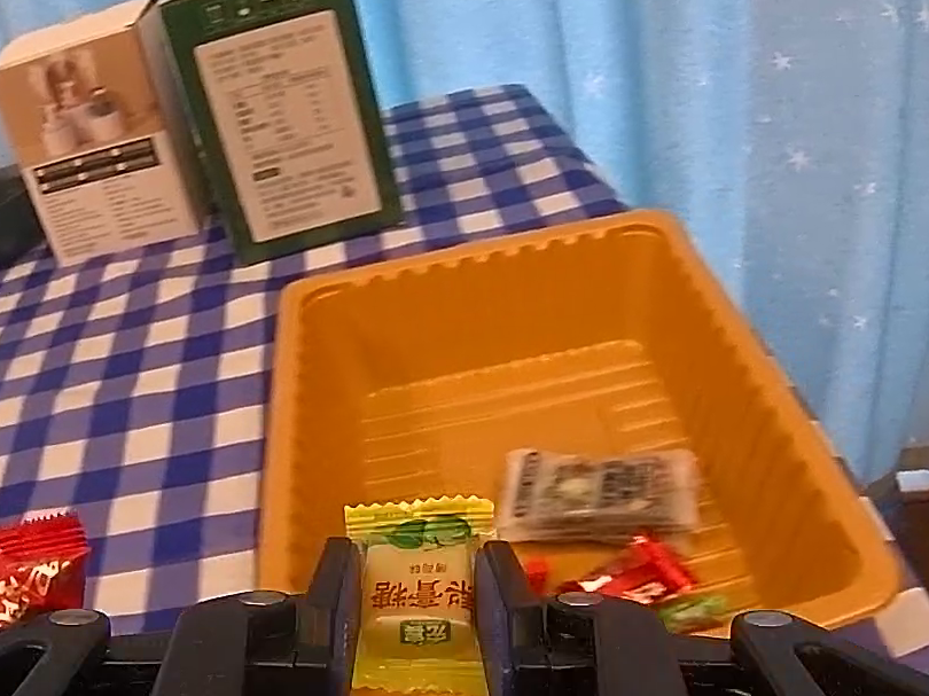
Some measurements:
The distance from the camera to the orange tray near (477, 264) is 45.3 cm.
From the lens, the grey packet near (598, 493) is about 35.6 cm away.
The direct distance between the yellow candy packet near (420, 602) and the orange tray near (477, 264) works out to 33.2 cm.
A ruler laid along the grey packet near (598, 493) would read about 8.6 cm.
